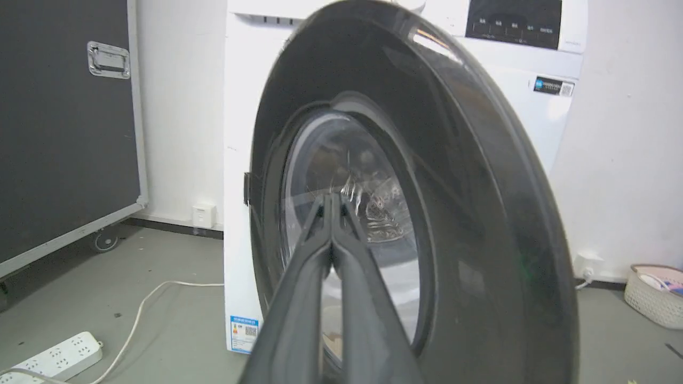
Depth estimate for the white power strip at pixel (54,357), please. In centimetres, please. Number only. 55.7
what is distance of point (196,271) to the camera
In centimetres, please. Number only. 95.9
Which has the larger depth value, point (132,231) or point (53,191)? point (132,231)
